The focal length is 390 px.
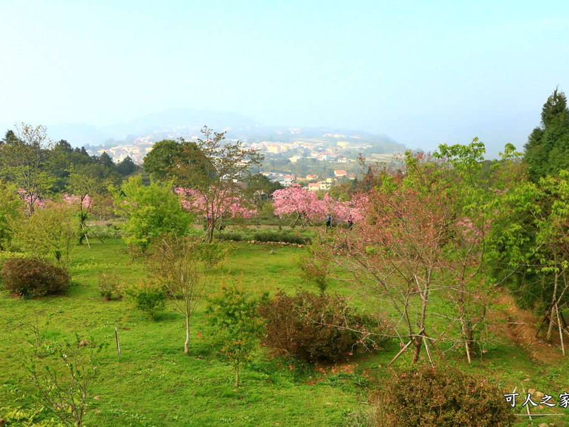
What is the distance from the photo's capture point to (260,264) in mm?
18988

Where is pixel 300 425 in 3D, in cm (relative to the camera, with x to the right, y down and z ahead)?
(25, 342, 633)

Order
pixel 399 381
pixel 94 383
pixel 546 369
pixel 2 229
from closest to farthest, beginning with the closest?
1. pixel 399 381
2. pixel 94 383
3. pixel 546 369
4. pixel 2 229

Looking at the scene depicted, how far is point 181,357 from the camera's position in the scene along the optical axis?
8661 millimetres

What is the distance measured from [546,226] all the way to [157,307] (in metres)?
10.5

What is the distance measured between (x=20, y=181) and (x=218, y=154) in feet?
46.3

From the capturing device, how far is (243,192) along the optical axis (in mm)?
21864

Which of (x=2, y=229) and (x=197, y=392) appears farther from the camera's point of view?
(x=2, y=229)

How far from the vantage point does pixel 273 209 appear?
35.7m

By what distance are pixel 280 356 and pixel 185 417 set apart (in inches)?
135

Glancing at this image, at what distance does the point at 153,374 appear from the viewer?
7.69 meters

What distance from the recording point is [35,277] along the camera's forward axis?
40.3ft

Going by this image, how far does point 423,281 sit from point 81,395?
5.69m

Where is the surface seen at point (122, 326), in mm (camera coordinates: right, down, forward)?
(-4395, 3059, 10467)

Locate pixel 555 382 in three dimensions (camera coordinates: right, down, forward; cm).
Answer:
(579, 362, 854)

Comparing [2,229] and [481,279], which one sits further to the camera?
[2,229]

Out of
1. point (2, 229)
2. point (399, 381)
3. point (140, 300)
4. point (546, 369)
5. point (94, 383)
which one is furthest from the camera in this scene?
point (2, 229)

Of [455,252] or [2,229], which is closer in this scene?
[455,252]

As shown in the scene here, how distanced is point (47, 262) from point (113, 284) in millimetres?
2652

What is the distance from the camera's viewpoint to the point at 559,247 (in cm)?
971

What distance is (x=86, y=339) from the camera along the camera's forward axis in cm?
904

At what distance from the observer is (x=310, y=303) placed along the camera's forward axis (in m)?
9.55

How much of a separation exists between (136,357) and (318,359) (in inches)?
168
